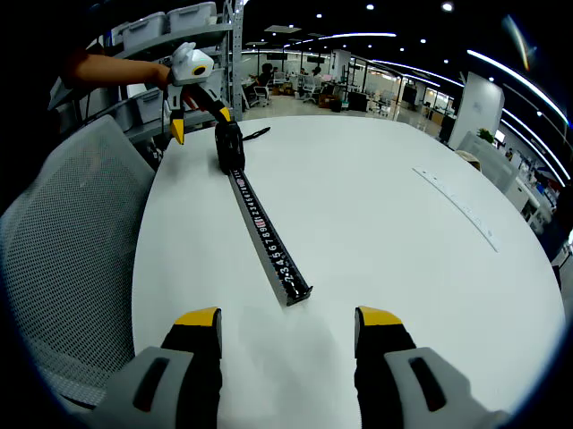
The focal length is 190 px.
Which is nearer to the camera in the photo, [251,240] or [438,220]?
[251,240]

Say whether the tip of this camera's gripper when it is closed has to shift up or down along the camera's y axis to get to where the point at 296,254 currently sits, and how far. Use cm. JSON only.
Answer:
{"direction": "up", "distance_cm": 2.5}

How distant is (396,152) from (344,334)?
509 millimetres

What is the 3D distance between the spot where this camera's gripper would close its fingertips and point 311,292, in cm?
5.2

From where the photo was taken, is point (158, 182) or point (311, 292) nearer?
point (311, 292)

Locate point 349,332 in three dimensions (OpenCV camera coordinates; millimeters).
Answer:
(55, 102, 146)

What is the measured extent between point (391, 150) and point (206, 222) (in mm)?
512

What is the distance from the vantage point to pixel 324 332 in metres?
0.147

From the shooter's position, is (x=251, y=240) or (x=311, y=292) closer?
(x=311, y=292)

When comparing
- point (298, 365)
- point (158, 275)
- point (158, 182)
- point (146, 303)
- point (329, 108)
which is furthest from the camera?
point (329, 108)

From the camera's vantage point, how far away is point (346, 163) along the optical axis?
372 millimetres

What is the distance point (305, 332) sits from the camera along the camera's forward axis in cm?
14.6

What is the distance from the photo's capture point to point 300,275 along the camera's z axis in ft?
0.572

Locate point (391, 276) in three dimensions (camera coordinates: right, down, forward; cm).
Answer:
(11.7, 6.3, 18.8)

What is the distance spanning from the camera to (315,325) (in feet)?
0.496

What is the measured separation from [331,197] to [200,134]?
45.9 centimetres

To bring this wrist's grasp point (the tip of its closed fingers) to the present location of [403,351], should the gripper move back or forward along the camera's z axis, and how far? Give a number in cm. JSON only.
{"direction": "back", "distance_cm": 7.2}

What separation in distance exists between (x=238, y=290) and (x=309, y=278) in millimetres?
72

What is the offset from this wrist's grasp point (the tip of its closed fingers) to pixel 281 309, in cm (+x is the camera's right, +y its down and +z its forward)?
(-1.2, 2.0, 3.7)

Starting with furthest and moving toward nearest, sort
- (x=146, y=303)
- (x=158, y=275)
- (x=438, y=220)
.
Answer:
(x=438, y=220) → (x=158, y=275) → (x=146, y=303)

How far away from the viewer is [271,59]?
432.2 cm

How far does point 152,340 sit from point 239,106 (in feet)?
3.625

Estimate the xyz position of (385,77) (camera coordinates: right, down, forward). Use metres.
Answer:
(3.019, -4.564, 4.105)

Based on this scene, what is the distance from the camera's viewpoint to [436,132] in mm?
3834

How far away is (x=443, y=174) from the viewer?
1.334 feet

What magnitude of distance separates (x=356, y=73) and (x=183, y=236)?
6506 mm

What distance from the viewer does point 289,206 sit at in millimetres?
264
